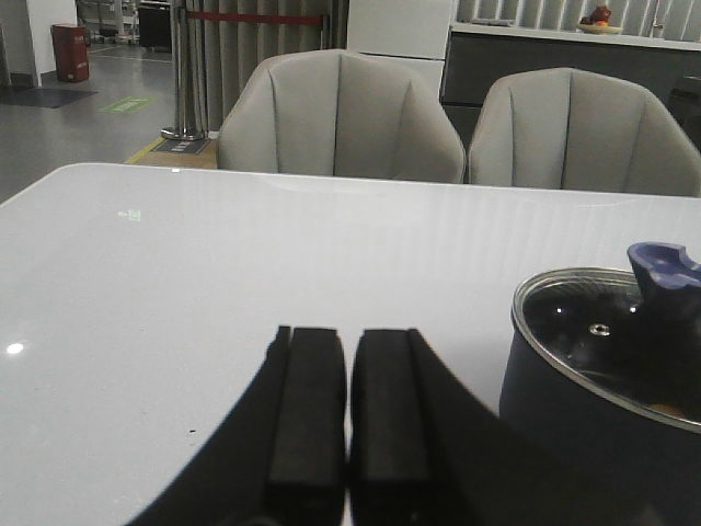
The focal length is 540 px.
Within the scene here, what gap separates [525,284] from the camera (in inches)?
14.67

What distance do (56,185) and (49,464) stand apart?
49.4 centimetres

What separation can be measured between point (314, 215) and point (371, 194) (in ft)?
0.425

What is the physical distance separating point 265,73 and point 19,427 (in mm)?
884

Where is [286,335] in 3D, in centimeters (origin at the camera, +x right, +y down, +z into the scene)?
(-1.3, 1.9, 10.7)

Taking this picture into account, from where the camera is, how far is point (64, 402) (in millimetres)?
360

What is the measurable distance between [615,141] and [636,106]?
0.082 m

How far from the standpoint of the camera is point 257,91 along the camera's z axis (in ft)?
3.520

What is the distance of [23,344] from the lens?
1.357 feet

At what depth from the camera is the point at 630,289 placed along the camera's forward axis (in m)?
0.396

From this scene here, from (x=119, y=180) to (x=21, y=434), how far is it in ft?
1.573

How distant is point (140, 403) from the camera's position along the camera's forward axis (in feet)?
1.196

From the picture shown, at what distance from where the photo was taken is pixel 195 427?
348 millimetres

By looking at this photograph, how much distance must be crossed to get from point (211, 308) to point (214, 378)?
99mm

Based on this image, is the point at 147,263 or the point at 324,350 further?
the point at 147,263

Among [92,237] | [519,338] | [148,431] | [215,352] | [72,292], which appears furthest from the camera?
[92,237]

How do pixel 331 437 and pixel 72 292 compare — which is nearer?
pixel 331 437

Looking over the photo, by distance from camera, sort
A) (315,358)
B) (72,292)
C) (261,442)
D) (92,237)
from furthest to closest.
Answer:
(92,237), (72,292), (315,358), (261,442)

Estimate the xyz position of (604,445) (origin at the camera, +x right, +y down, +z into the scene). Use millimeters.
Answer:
(127, 104, 272)

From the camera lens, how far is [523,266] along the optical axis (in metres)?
0.612

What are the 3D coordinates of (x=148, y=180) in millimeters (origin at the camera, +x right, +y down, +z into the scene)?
(-287, -83, 763)

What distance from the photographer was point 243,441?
7.5 cm

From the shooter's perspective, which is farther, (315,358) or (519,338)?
(519,338)
